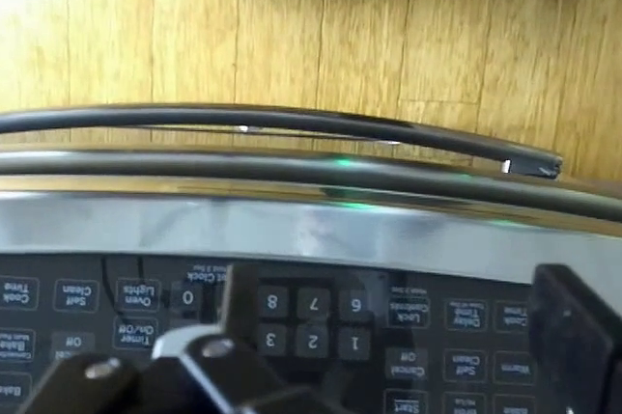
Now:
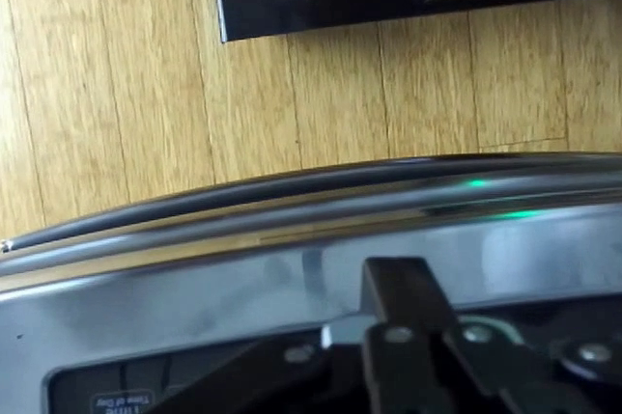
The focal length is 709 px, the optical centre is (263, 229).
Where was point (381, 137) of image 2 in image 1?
[311, 74]
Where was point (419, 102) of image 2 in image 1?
[352, 47]
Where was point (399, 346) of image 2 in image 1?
on the gripper
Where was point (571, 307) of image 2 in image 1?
[275, 265]
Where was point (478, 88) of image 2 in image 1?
[408, 44]
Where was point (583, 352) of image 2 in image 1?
on the gripper
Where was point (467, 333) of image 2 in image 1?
on the gripper
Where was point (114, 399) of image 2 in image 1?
out of view
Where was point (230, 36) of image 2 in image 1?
out of view
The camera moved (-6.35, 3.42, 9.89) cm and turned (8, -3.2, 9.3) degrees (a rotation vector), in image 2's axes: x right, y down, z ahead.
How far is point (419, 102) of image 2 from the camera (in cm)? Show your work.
Same point in image 1: (352, 47)
Lens distortion: small
Without the rotation = (352, 47) rotated by (-8, 3.2, -9.3) degrees = (367, 133)
Disparity in x = 367 - 419 = -52 px
Pixels from centre = 367 - 263 = 104 px
Depth = (focal length * move right - pixels from centre * move ahead) / disparity = (709 * (-6.35) - 104 * 9.89) / (-52) = (-4502.15 - 1028.56) / (-52) = -5530.71 / (-52) = 106.4 cm
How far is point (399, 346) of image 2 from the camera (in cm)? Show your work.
Same point in image 1: it moves with the camera, so can't triangulate
Depth by eye ~ 12.3 cm
